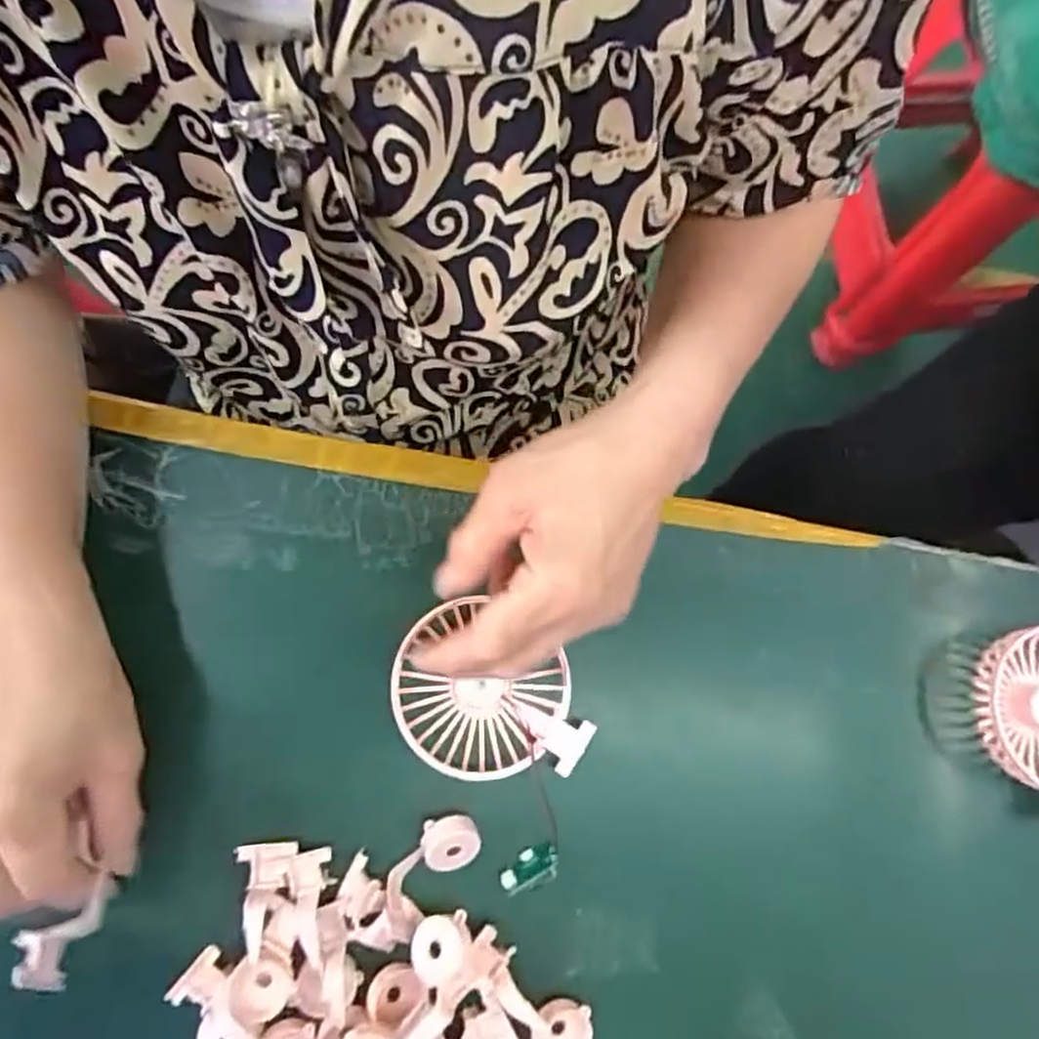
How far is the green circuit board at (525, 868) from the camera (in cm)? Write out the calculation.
Endpoints: (499, 879), (558, 857)
Real span ≈ 3.2 cm
Span in pixels = √((558 - 499)² + (879 - 857)²) = 63 px
Focal length ≈ 720 px
Distance = focal length · real span / span in pixels = 720 · 3.2 / 63 = 36.6 cm
